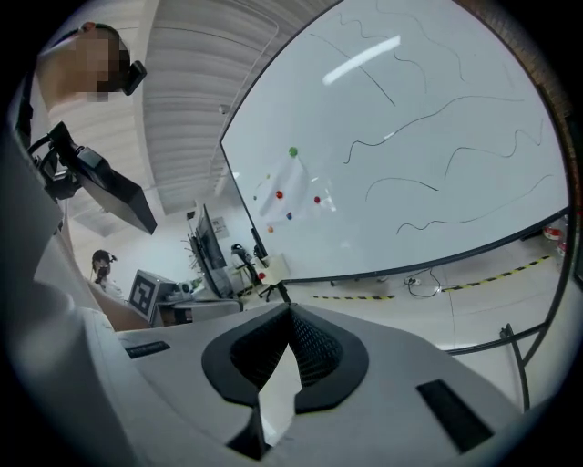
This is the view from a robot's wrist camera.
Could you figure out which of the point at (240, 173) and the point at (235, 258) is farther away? point at (235, 258)
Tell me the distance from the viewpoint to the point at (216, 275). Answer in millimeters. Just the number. 2080
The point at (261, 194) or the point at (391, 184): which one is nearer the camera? point at (391, 184)
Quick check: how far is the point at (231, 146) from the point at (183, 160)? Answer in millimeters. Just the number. 2374
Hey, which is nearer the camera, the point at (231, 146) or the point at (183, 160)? point at (231, 146)
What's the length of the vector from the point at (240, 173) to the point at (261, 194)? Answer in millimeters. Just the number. 226
